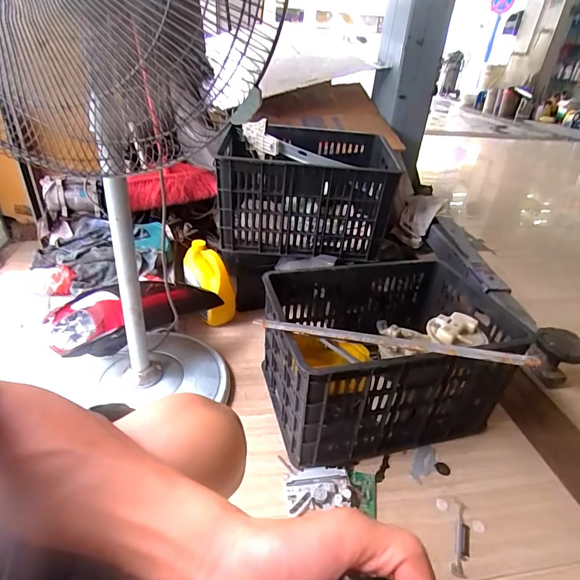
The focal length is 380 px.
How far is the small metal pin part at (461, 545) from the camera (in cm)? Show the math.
Edge pixels: (464, 506), (456, 577)
Physical size ≈ 12.7 cm
Size in the image = √((464 − 456)² + (577 − 506)²) = 71 px
Depth = focal length × physical size ÷ size in the image = 380 × 12.7 ÷ 71 = 68.0 cm
